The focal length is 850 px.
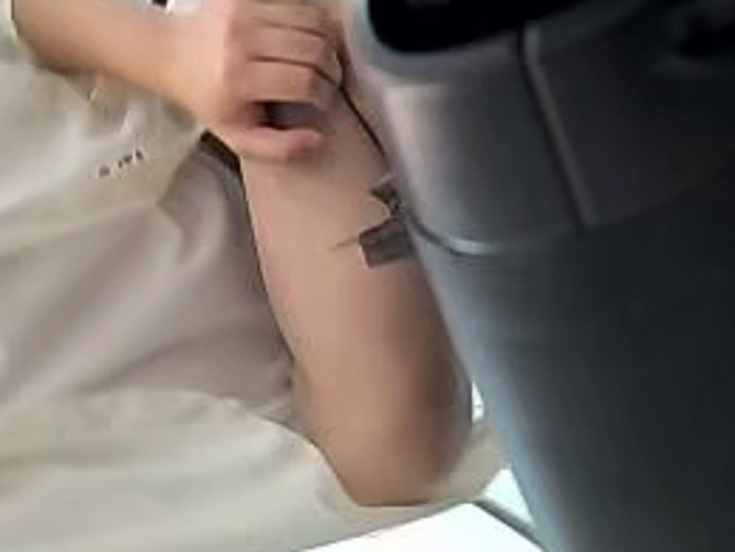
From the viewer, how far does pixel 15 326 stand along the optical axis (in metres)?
0.597

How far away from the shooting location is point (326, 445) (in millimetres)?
576

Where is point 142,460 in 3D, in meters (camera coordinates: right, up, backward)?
(-0.134, -0.115, -0.580)

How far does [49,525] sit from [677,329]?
0.562 meters

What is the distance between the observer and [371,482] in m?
0.569

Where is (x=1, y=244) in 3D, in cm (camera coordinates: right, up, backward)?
(-21.9, 1.8, -60.6)

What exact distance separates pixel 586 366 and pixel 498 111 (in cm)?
1.7

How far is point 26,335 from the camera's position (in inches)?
23.50

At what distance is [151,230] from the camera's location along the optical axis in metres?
0.631

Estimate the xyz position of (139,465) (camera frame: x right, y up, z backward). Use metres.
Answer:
(-0.135, -0.118, -0.579)

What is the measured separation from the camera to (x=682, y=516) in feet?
0.182

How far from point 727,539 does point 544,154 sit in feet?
0.098

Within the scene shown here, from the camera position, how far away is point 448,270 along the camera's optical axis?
0.188 ft

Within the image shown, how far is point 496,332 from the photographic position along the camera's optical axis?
0.186ft

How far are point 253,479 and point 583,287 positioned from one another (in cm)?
54.3

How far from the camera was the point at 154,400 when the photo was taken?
23.55 inches
